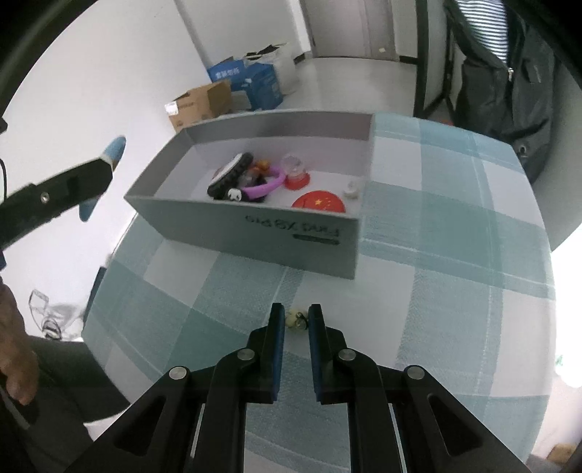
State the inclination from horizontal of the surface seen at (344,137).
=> 86°.
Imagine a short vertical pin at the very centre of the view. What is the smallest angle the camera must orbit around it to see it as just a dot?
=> 35°.
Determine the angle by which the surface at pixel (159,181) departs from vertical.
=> 1°.
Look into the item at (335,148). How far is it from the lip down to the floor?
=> 6.0 cm.
